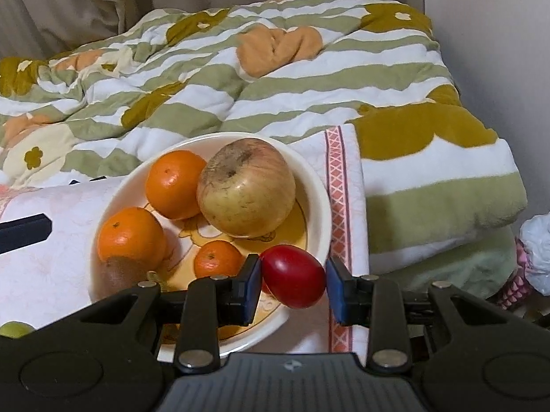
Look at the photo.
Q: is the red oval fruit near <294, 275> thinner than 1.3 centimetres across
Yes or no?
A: No
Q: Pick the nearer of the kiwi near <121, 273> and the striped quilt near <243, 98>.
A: The kiwi
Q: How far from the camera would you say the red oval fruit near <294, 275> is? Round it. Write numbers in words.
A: Thirteen centimetres
